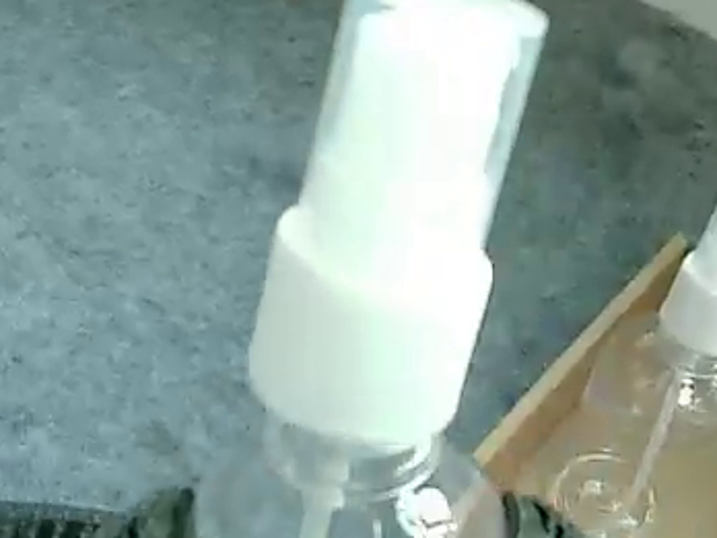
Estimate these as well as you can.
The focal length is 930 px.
Which is nearest the camera out of the spot at pixel (526, 118) and the bottle at (382, 287)? Reply in plain English. -> I'd say the bottle at (382, 287).
Find out if the spot at pixel (312, 75) is farther than 80 cm from the camera
Answer yes or no. -> no
Estimate the camera's range to the spot at pixel (310, 450). Reply in plain English. -> The camera is 9.4 cm from the spot at pixel (310, 450).
Find the difference in distance from the camera, the spot at pixel (561, 139) versus the spot at pixel (275, 376). Reply in plain English. -> Estimated 32.3 cm.
How much distance lies between the spot at pixel (547, 240) and the bottle at (382, 287), point to point? Reply in plain English. -> They're about 30.6 cm apart.
